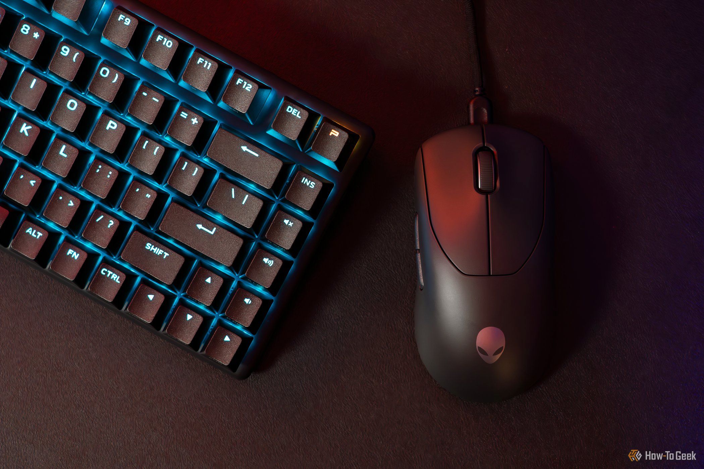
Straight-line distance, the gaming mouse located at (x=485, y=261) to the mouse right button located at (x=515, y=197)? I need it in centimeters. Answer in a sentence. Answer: The direct distance between the gaming mouse located at (x=485, y=261) and the mouse right button located at (x=515, y=197) works out to 3.1cm.
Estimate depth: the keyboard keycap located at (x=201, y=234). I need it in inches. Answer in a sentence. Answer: The keyboard keycap located at (x=201, y=234) appears at a camera distance of 11.0in.
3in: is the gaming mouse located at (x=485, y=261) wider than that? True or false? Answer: False.
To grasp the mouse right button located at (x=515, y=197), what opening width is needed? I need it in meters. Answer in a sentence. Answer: The span of the mouse right button located at (x=515, y=197) from edge to edge is 0.023m.
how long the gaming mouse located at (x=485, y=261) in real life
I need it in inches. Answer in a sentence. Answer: The overall length of the gaming mouse located at (x=485, y=261) works out to 4.7in.
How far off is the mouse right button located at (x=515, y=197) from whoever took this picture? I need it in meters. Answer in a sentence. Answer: From the viewpoint of this photo, the mouse right button located at (x=515, y=197) is 0.271m away.
